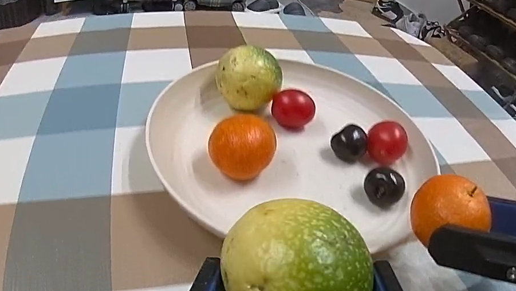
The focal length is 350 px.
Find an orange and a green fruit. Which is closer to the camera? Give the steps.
Orange: at (241, 143), depth ~ 19.4 cm
Green fruit: at (295, 265), depth ~ 9.4 cm
Comparison: 9.4 < 19.4
Answer: green fruit
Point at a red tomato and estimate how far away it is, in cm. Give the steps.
Location: (292, 107)
Opposite edges: (271, 109), (315, 109)
Span in pixels = 315 - 271 = 44 px
Physical span ~ 3.2 cm
Depth = focal length * physical span / span in pixels = 350 * 3.2 / 44 = 25.5 cm
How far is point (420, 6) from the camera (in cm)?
208.4
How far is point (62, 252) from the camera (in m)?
0.154
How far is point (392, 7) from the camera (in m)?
2.068
